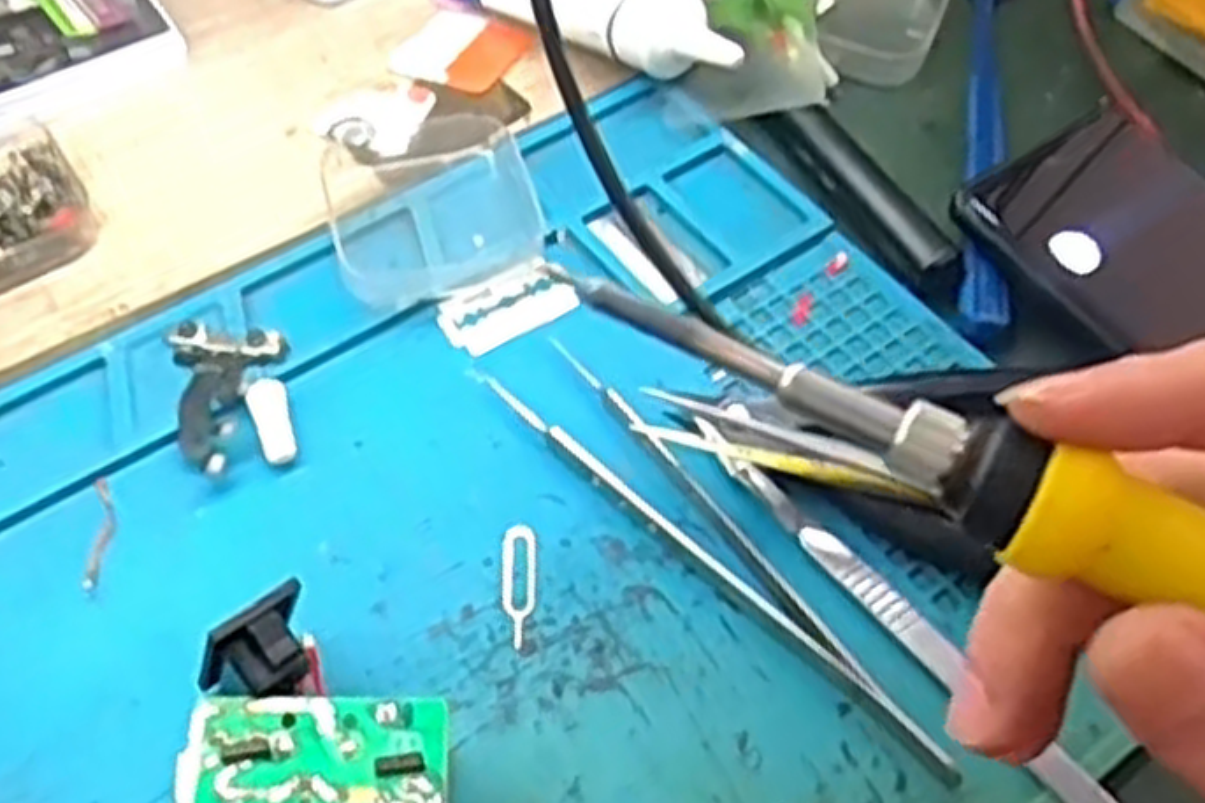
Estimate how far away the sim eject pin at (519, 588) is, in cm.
32.7
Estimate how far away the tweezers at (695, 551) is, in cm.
32.9
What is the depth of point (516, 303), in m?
0.380
